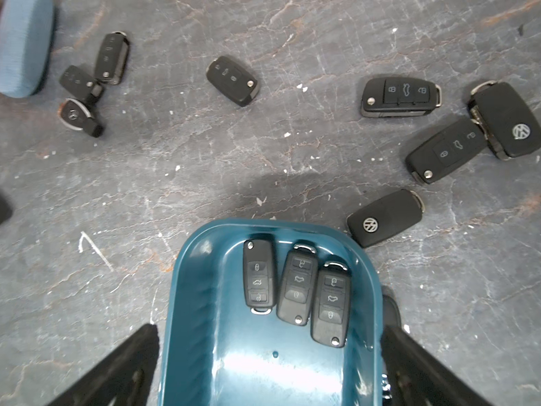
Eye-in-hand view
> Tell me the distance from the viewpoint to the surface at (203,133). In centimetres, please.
27.9 cm
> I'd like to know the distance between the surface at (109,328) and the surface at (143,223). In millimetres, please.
124 mm
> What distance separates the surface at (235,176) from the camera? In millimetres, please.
264 mm
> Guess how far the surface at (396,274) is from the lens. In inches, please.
8.6 in
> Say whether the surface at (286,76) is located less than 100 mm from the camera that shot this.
No
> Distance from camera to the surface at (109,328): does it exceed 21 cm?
Yes
